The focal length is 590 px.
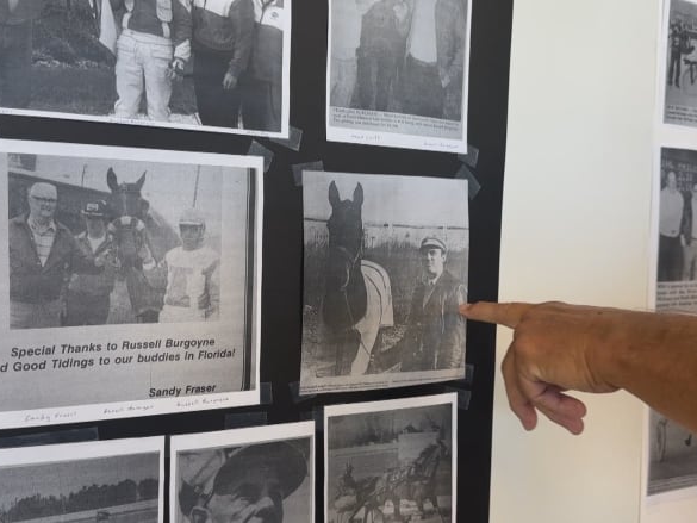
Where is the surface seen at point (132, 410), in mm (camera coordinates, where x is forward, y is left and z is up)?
(495, 182, -126)

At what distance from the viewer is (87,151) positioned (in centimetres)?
47

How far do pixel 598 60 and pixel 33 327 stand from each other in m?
0.62

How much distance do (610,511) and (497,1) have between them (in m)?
0.59

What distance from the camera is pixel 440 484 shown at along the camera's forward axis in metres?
0.61

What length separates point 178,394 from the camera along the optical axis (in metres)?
0.51

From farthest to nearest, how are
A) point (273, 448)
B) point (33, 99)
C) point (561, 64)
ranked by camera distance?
point (561, 64) → point (273, 448) → point (33, 99)

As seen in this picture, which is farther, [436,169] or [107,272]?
[436,169]

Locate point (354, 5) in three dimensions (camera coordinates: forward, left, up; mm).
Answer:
(552, -5, 239)

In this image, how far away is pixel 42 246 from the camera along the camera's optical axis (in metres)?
0.46

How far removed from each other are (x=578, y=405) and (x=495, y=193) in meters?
0.22

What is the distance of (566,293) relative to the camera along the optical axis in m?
0.67

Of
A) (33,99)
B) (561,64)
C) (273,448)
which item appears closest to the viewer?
(33,99)

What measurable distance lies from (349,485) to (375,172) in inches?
12.0

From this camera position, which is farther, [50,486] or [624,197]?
[624,197]

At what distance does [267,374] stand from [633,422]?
458 mm

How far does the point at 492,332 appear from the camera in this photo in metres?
0.63

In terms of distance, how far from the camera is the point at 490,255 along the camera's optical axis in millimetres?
623

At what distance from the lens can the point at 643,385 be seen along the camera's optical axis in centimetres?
46

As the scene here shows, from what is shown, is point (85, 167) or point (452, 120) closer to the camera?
point (85, 167)

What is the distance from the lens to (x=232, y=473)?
21.0 inches

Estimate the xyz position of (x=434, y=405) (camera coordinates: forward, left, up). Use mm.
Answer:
(605, -87, -147)

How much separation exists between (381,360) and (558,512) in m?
0.29
